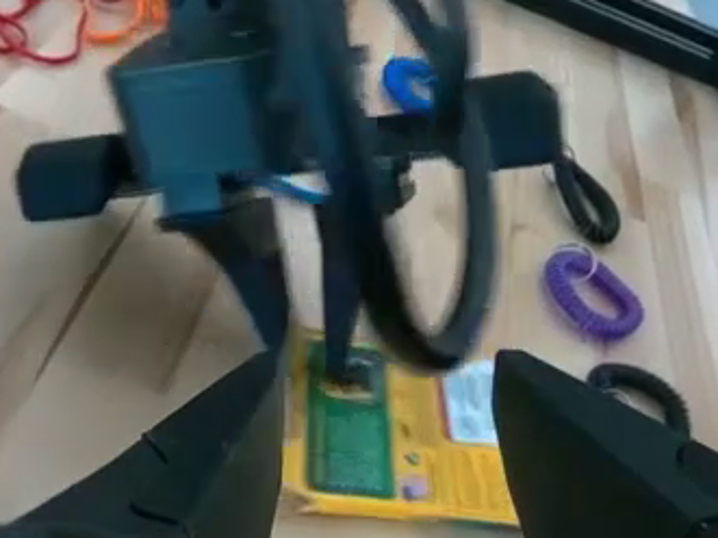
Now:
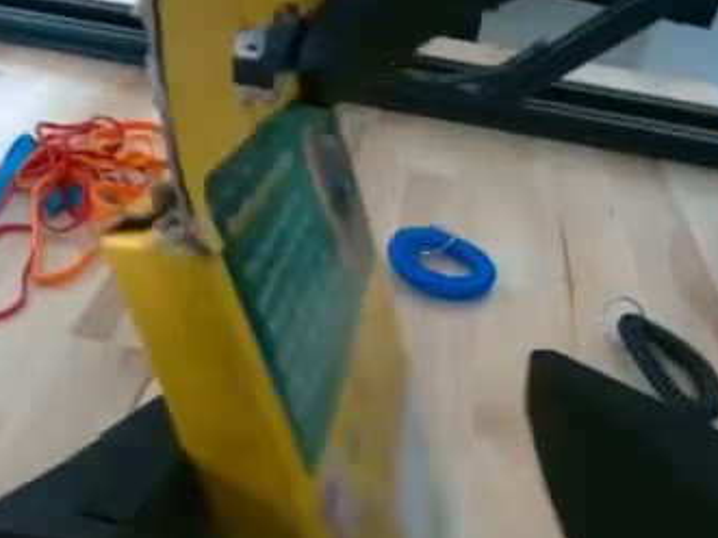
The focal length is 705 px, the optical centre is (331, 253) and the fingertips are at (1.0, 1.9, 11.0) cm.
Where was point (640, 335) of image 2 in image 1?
[569, 174]
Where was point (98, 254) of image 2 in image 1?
[138, 27]
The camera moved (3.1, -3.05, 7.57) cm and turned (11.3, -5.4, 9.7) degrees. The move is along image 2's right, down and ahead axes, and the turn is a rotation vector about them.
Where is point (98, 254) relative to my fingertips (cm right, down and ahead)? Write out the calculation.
Match in image 1: (138, 27)
Lens distortion: small
With the camera's turn undone = (138, 27) rotated by (-11.3, 5.4, -9.7) degrees = (192, 203)
Parallax in x = 192 - 98 = 94 px
Pixels from centre = 192 - 331 = -139 px
Depth = (focal length * move right - pixels from centre * move ahead) / parallax = (705 * 3.1 - (-139) * 7.57) / 94 = (2185.5 - (-1052.23)) / 94 = 3237.73 / 94 = 34.4 cm
Right of the camera = (x - centre x) * depth / focal length = (98 - 331) * 34.4 / 705 = -11.4 cm
Down from the camera = (y - centre y) * depth / focal length = (254 - 253) * 34.4 / 705 = 0.0 cm
From the fingertips = (right, down, depth) - fingertips = (-11.4, 0.0, 34.4) - (1.0, 1.9, 11.0) = (-12.4, -1.9, 23.4) cm
Between the fingers? no
